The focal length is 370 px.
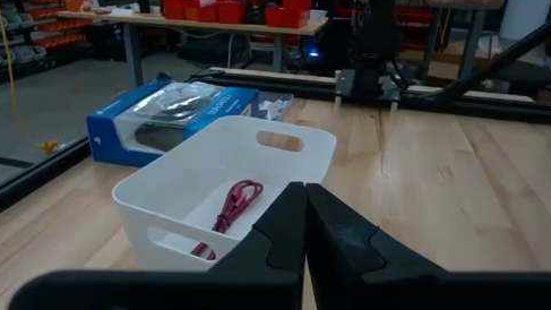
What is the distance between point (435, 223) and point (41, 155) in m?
2.65

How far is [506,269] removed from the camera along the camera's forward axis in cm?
33.3

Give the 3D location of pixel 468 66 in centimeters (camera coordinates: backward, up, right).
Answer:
(-206.1, 50.9, 110.7)

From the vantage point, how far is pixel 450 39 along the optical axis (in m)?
3.38

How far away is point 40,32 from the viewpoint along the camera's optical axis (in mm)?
4173

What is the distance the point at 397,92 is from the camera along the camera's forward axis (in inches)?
28.48

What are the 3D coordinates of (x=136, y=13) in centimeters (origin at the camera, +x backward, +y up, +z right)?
(-275.4, 108.8, -106.6)

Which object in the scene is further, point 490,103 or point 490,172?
point 490,103

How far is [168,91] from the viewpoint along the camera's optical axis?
0.56 m

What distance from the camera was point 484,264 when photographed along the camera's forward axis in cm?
34.0

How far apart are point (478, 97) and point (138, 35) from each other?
3225mm

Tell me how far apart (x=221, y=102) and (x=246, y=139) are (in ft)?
0.36

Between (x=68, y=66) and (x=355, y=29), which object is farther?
(x=68, y=66)

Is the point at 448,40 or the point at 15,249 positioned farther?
the point at 448,40

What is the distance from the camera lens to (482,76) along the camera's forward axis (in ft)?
2.21

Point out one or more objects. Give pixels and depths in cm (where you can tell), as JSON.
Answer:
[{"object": "dark red cable", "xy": [234, 205]}, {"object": "tray", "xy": [195, 188], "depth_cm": 39.1}]

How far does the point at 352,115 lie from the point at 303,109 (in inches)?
3.65

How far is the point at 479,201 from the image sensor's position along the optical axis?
0.43 metres
